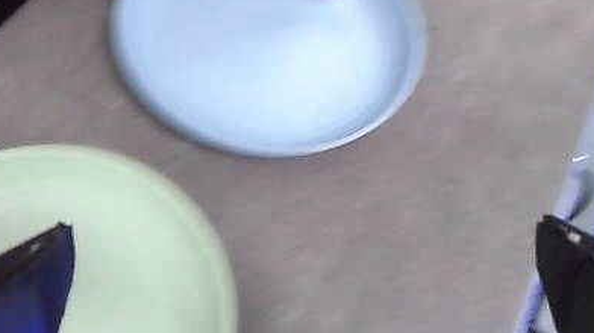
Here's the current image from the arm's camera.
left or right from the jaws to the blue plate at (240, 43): left
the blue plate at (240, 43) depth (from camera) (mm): 469
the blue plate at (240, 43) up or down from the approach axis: down
